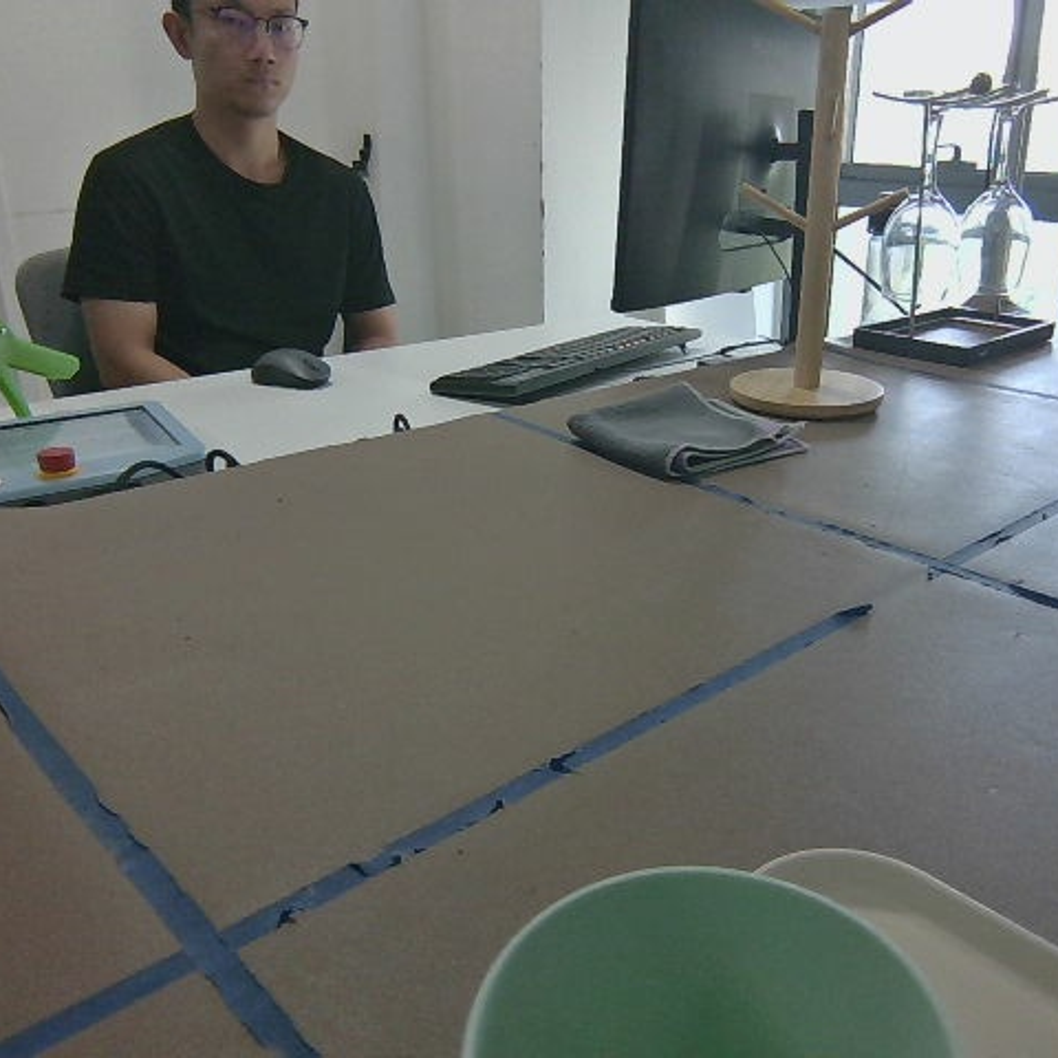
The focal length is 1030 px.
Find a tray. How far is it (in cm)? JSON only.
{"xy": [948, 336], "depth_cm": 109.7}
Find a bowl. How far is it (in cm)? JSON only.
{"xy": [668, 959], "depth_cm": 20.9}
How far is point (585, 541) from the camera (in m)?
0.571
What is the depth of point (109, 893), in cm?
30.4
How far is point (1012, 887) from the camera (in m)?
0.314
